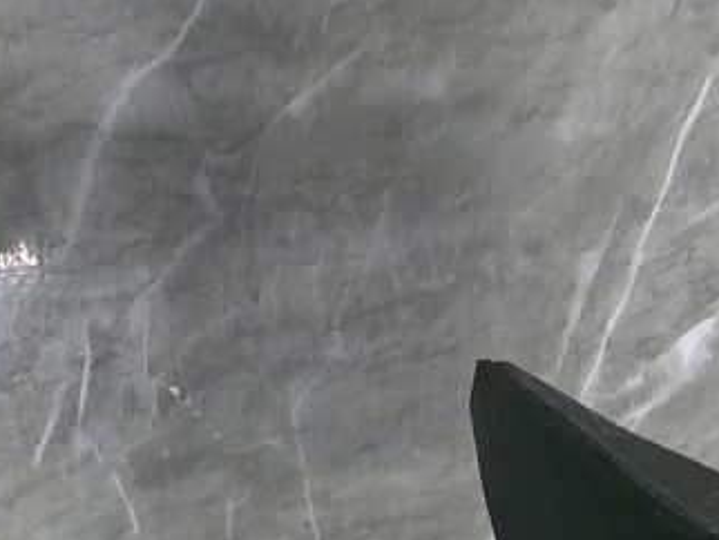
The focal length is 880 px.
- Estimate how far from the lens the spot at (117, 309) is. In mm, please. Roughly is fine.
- ~202 mm.
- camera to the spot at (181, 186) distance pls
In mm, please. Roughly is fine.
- ~196 mm.
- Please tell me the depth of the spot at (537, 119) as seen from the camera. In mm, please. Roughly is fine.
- ~214 mm.
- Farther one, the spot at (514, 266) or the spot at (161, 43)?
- The spot at (514, 266).
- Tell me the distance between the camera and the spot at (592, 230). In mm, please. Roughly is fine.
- ~230 mm.
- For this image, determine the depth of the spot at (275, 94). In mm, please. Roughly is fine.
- ~194 mm.
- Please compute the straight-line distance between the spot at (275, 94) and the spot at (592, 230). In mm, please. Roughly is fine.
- ~90 mm.
